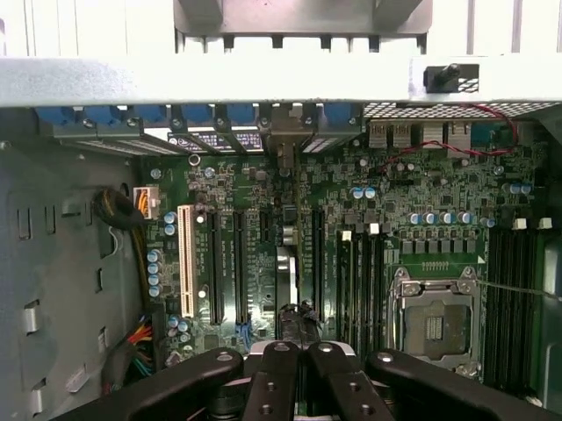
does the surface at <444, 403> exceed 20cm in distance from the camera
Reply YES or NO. NO
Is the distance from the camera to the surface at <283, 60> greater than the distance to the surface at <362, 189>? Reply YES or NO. NO
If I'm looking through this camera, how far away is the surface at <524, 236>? Looks like 27.4cm.
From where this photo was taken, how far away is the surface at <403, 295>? The depth is 27.7cm.
